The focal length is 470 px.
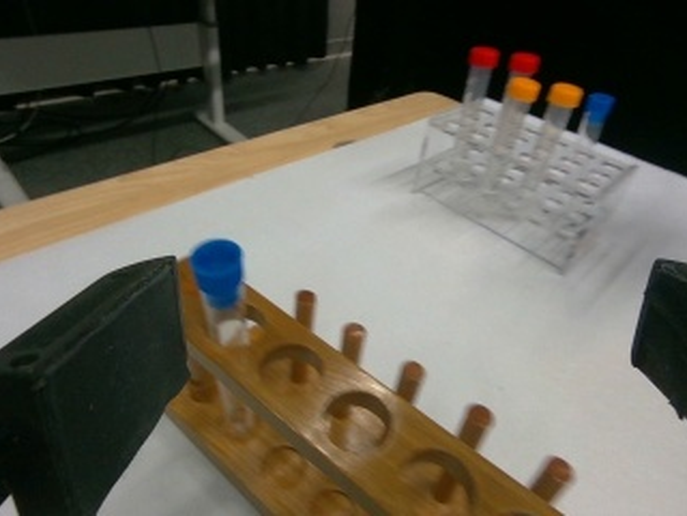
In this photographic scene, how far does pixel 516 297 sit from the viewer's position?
13.06 inches

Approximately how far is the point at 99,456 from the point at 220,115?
1.904 metres

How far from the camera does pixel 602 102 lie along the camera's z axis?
0.339 meters

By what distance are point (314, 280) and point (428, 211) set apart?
0.138 metres

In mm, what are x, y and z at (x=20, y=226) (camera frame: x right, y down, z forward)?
(-253, -24, 375)

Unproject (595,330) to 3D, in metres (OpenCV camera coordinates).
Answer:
(0.174, 0.050, 0.312)

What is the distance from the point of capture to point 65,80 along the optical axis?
1.487 m

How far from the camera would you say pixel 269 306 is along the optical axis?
7.36 inches

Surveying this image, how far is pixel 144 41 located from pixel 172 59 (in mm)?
113

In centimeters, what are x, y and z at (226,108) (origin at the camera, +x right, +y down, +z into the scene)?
(-50.6, -65.0, 205.6)

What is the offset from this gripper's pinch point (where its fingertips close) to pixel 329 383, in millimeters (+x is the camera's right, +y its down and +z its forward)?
(-20, 35, 47)

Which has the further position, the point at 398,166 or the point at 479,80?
the point at 398,166

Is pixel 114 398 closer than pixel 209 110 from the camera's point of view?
Yes

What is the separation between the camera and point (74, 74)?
1491 millimetres

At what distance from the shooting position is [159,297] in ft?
0.266

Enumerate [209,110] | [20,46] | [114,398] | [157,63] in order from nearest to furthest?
1. [114,398]
2. [20,46]
3. [157,63]
4. [209,110]

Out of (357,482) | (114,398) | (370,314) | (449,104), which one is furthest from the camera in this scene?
(449,104)

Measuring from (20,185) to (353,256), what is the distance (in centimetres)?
150.5

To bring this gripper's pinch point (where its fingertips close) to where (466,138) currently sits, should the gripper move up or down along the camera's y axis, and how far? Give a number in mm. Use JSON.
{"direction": "up", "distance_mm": 105}

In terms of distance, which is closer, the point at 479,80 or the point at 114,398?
the point at 114,398

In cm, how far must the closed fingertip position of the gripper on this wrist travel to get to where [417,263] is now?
24.4

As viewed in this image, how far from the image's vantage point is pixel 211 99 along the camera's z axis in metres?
1.794

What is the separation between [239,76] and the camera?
236.4cm

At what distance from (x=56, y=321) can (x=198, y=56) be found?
73.25 inches

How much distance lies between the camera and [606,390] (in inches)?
10.75

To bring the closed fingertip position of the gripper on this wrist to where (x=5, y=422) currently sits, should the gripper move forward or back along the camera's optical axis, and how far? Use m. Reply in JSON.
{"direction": "back", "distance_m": 0.056}

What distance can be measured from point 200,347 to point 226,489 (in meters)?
0.085
